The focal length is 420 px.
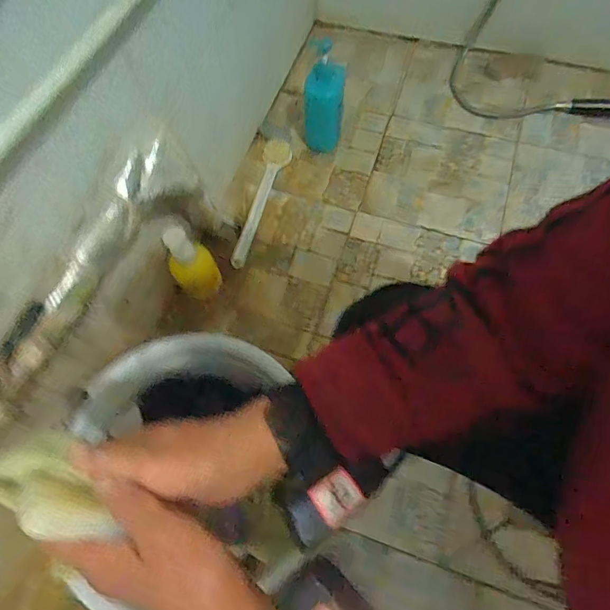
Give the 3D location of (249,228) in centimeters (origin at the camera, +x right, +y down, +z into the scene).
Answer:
(-12.0, -16.7, 91.0)

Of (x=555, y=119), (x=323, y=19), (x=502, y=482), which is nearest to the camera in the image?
(x=502, y=482)

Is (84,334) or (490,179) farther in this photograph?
(490,179)

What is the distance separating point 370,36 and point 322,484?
1371 mm

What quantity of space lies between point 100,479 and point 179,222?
1.818ft

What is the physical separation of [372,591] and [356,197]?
2.506ft

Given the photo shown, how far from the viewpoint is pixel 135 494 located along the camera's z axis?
241mm

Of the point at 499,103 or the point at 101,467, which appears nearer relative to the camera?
the point at 101,467

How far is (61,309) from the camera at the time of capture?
0.49 m

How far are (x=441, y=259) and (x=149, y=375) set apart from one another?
626mm

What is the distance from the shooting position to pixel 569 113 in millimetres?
1097

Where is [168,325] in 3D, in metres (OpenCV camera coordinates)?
(-0.278, 0.042, 0.850)

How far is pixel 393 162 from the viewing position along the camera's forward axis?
3.300 feet

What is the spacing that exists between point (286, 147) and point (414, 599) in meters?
0.96

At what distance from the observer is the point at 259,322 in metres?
0.86

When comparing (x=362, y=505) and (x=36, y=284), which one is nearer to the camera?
(x=362, y=505)

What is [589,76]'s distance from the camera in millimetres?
1170

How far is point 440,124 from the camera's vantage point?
1.08 m

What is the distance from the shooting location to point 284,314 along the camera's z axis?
0.86 metres

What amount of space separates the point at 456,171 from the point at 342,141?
0.967ft

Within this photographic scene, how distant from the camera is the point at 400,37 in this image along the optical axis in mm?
1266

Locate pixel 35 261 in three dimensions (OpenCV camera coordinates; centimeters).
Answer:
(-32.2, -5.2, 50.0)

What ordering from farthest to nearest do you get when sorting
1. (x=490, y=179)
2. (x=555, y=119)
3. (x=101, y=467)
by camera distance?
(x=555, y=119) → (x=490, y=179) → (x=101, y=467)
